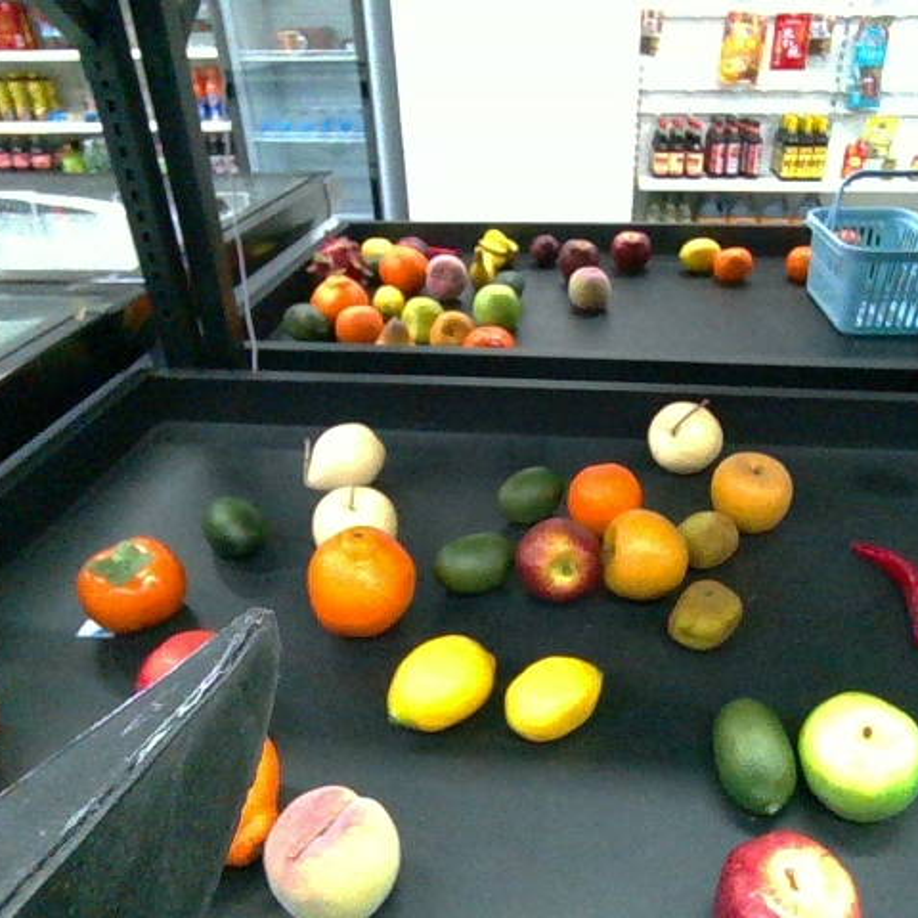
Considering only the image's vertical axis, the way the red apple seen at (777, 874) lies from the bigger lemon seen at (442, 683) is down.
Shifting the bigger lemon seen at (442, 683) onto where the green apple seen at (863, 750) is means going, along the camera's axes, 30.5 cm right, 3.0 cm down and 6.4 cm back.
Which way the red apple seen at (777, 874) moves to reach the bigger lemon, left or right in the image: left.
